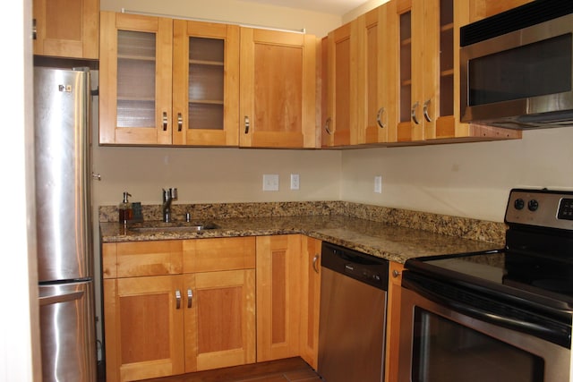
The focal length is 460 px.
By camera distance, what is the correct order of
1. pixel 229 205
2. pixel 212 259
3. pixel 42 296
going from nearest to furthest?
pixel 42 296
pixel 212 259
pixel 229 205

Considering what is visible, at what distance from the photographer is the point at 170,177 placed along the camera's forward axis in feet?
9.68

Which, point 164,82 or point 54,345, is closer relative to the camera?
point 54,345

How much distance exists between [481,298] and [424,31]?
1227mm

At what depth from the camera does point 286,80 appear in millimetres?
2863

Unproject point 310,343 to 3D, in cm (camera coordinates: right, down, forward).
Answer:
(13, 86, 257)

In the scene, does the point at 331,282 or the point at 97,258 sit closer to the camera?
the point at 331,282

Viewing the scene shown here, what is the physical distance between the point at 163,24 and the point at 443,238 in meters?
1.91

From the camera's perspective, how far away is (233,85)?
274cm

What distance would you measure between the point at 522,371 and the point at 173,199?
2.21 m

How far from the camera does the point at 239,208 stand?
10.1ft

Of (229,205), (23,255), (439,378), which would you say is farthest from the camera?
(229,205)

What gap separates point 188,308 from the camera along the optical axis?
2.44m

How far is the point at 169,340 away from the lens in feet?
7.95

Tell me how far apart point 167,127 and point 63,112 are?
0.66m

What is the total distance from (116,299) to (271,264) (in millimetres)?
835

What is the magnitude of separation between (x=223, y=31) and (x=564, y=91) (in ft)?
6.27

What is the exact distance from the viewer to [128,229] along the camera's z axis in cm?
260

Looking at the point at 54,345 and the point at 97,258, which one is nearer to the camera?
the point at 54,345

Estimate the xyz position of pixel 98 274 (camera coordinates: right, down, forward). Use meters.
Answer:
(-1.16, 0.51, 2.82)

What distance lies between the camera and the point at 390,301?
6.11 ft

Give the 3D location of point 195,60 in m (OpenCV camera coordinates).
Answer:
(-0.54, -0.77, 2.69)

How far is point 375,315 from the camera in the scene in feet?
6.38
